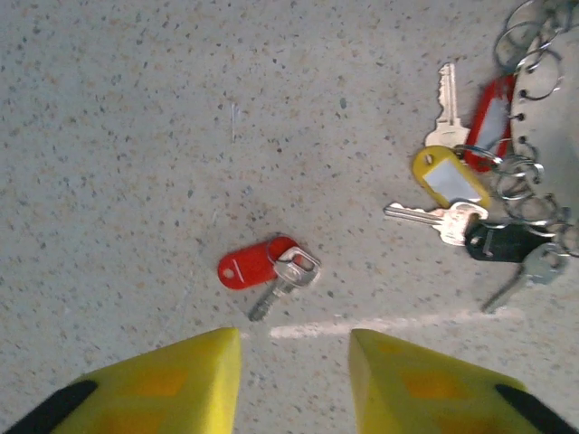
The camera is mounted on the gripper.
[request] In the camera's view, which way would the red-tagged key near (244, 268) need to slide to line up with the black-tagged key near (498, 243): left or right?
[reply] right
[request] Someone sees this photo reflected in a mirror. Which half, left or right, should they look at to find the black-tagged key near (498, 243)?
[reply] left
